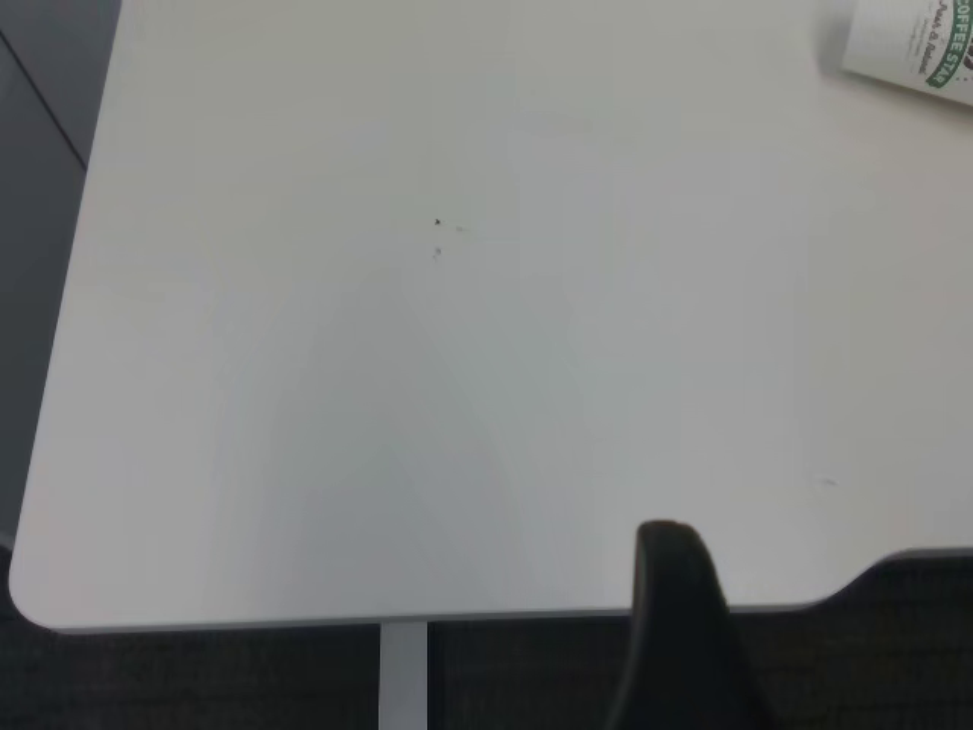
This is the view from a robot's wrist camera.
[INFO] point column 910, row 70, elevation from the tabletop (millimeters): 21
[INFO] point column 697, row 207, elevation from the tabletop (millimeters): 0
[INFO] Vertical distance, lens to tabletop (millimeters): 480
